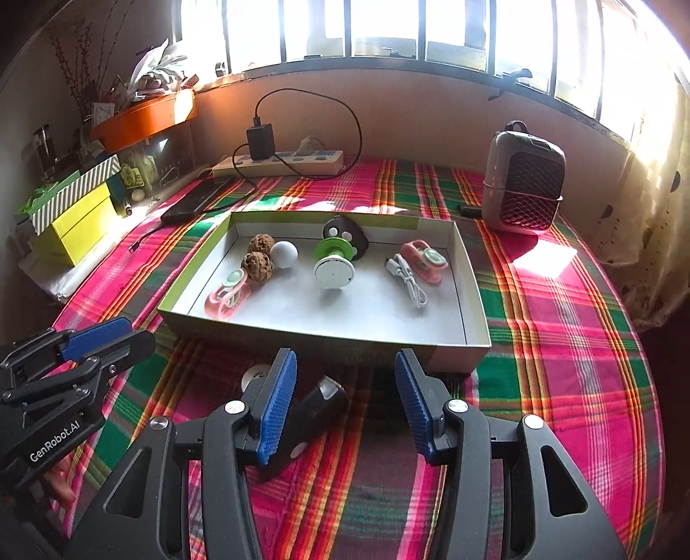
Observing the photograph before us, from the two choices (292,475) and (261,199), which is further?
(261,199)

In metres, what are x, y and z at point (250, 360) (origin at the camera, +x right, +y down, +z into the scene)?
(-0.068, 0.053, 0.182)

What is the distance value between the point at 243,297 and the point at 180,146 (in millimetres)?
524

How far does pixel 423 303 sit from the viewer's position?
0.210 m

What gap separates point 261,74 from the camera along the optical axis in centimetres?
41.1

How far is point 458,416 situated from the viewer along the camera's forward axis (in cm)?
7.1

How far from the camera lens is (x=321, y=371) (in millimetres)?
176

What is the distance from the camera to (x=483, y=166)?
0.453m

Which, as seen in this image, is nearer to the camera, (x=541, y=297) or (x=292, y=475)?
(x=292, y=475)

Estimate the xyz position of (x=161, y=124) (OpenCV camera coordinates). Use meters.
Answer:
(-0.371, -0.337, 0.368)

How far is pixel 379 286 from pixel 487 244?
0.158 m

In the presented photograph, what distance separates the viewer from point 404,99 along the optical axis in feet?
1.327

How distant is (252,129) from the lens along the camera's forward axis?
0.403 meters

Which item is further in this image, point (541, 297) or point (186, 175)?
point (186, 175)

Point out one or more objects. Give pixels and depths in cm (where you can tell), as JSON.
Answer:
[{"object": "pink clip-like gadget", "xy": [228, 295], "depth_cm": 19.8}, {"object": "plaid-covered table", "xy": [560, 327], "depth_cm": 19.0}, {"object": "white ball", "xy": [284, 254], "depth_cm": 23.8}, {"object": "shallow box", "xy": [327, 340], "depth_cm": 15.6}, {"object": "green-and-white suction holder", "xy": [333, 266], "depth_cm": 21.2}, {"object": "coiled white cable", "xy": [408, 280]}]

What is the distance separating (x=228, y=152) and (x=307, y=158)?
26.7 cm

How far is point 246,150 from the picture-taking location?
21.20 inches

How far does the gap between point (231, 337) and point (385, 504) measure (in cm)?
14.7
